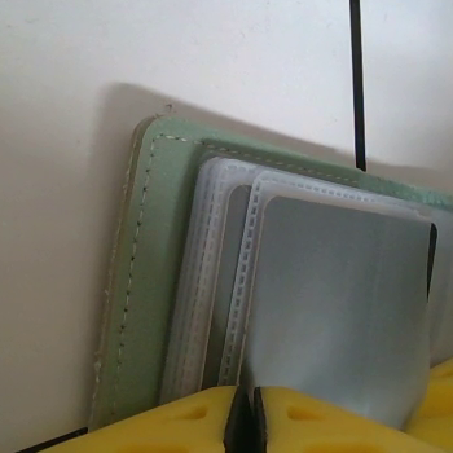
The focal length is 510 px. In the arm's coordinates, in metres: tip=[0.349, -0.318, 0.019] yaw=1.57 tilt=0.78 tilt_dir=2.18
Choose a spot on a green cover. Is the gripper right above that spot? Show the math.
Green cover: pixel (170, 148)
Spot straight below the gripper: (204, 388)
Gap right in the picture ~ -0.013 m
Gap up in the picture ~ 0.048 m
Picture right, in the arm's axes = (cos(yaw), sin(yaw)) = (cos(1.57), sin(1.57)) = (0.001, 1.000)
Picture up, in the arm's axes = (-sin(yaw), cos(yaw)) = (-1.000, 0.001)
Move = gap right * picture right + gap up * picture up = -0.013 * (0.001, 1.000) + 0.048 * (-1.000, 0.001) = (-0.048, -0.013) m
Target = tip + move = (0.349, -0.318) + (-0.048, -0.013) = (0.301, -0.331) m
Distance to move = sqrt((-0.048)**2 + (-0.013)**2) = 0.050 m
Lined up (within 0.02 m)? 0.050 >= 0.02, so no
